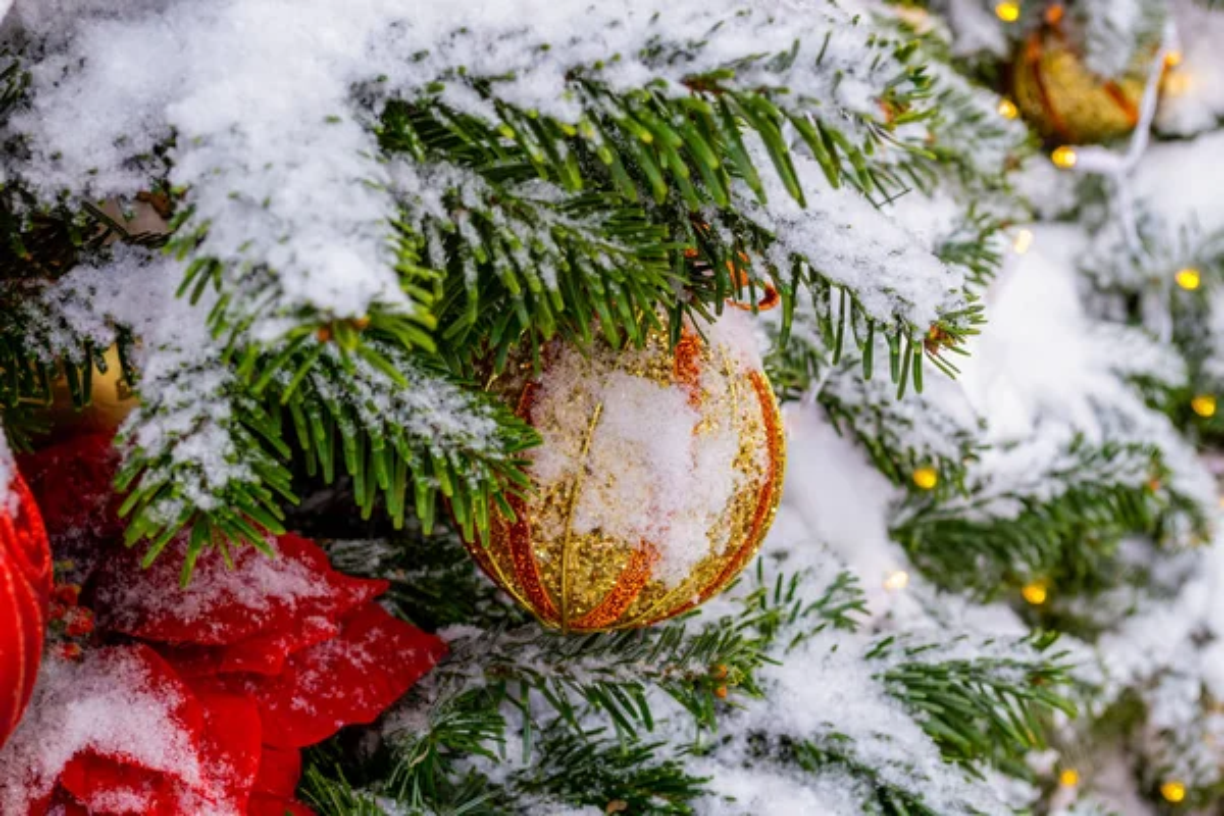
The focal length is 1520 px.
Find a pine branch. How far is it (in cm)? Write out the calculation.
Pixel: (1039, 523)
Endpoints: (912, 557), (1161, 492)
Apparent size = sqrt((1161 - 912)^2 + (557 - 492)^2) = 257 px
Real size: about 9.1 cm
Depth = focal length * real size / apparent size = 1520 * 9.1 / 257 = 53.8 cm
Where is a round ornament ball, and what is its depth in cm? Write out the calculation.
Pixel: (637, 478)
Endpoints: (535, 613), (747, 327)
Apparent size = sqrt((747 - 535)^2 + (613 - 327)^2) = 356 px
Real size: about 8.0 cm
Depth = focal length * real size / apparent size = 1520 * 8.0 / 356 = 34.2 cm
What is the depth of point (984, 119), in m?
0.534
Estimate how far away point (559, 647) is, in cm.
38.0
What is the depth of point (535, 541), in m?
0.344
